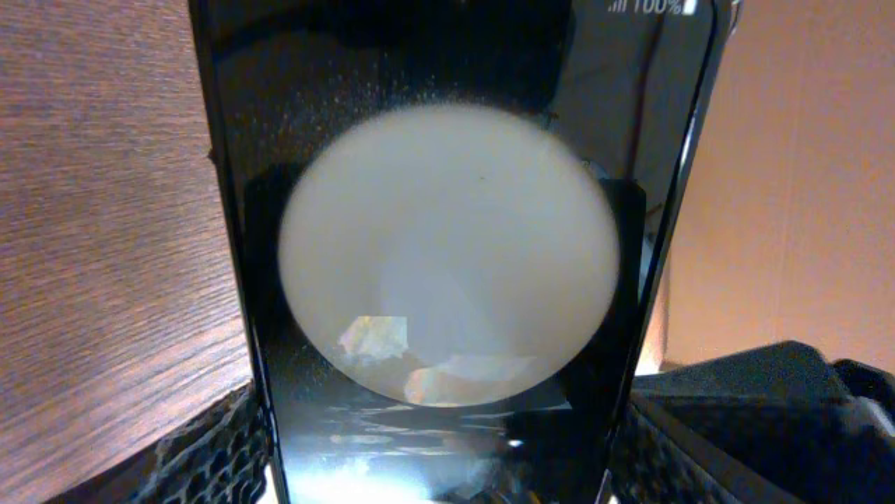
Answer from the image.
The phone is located 5.8 centimetres from the end effector's fingertips.
